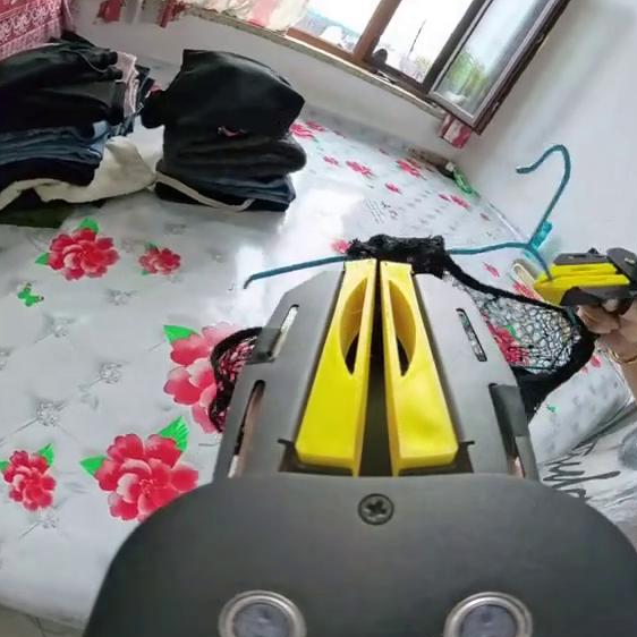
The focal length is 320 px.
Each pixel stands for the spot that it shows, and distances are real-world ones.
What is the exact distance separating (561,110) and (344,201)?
1.55m

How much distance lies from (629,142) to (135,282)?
209.1 cm

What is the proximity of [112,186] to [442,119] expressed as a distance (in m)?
2.04

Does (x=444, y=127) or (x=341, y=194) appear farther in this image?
(x=444, y=127)

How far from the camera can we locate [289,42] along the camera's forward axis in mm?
1281

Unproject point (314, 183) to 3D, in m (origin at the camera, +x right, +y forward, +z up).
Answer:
(-0.025, 1.048, 0.466)

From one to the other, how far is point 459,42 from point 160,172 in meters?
2.13

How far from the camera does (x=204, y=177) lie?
2.289 ft

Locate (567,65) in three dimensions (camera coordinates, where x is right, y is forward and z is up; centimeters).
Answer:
(145.6, 110.8, 150.5)

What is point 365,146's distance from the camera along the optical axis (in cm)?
162.2

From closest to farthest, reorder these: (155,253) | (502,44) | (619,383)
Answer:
(155,253)
(619,383)
(502,44)

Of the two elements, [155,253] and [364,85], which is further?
[364,85]

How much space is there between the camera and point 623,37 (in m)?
0.73

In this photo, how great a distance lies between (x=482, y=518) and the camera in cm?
4.7

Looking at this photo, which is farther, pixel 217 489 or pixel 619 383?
pixel 619 383

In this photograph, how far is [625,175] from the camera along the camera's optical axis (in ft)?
3.25

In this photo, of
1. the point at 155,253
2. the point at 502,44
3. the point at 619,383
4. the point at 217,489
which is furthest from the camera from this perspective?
the point at 502,44

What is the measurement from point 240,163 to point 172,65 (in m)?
1.22

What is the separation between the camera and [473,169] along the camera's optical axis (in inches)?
74.35

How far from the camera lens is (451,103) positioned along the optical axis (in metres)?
1.61

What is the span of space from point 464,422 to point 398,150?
2.19 meters

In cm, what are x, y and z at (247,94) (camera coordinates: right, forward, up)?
(-16.6, 54.8, 44.3)

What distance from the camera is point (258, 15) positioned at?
1180 mm
